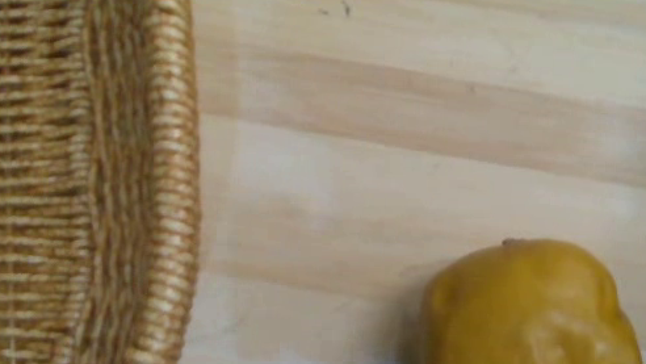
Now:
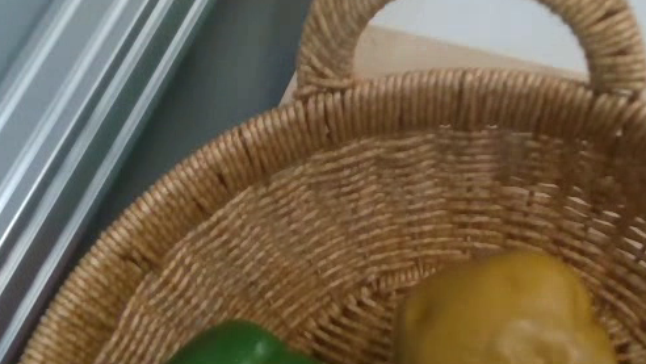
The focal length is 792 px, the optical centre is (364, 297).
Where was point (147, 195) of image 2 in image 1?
out of view
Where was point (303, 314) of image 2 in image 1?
out of view
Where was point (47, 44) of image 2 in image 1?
out of view
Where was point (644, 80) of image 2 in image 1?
out of view
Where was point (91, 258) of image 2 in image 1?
out of view
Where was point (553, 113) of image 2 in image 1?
out of view
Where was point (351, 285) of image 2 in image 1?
out of view
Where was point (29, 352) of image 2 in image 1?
out of view
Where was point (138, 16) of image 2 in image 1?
out of view
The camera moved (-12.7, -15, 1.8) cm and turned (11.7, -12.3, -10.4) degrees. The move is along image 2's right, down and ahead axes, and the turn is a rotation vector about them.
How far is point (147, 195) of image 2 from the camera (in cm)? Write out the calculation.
In image 1: out of view, so can't triangulate
Depth by eye ≈ 25.6 cm
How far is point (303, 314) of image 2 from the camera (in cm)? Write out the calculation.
In image 1: out of view, so can't triangulate
Depth by eye ≈ 30.1 cm
